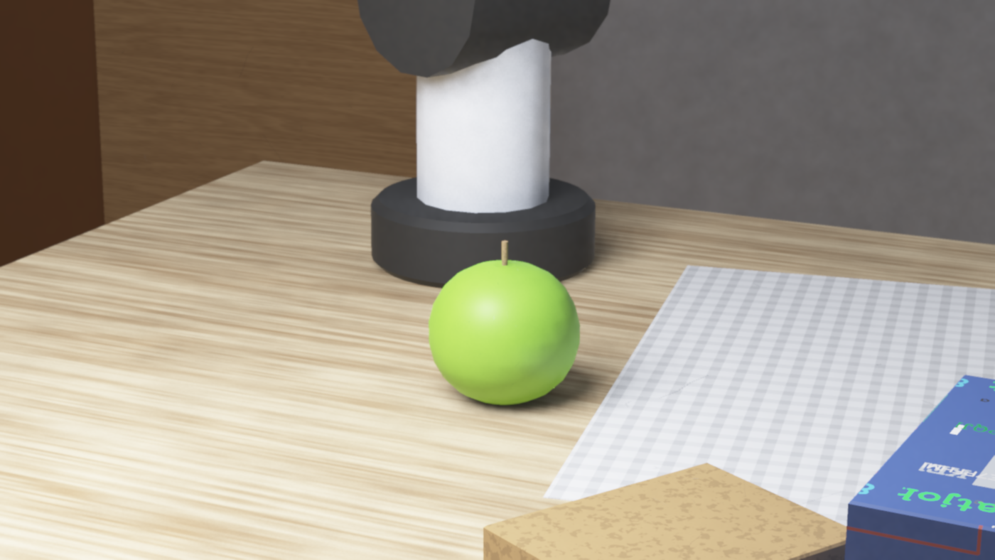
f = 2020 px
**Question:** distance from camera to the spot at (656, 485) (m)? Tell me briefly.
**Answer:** 0.681 m, roughly.

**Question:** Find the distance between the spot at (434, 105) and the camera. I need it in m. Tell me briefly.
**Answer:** Roughly 1.011 m.

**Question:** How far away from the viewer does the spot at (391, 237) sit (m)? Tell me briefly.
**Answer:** The depth is 1.017 m.

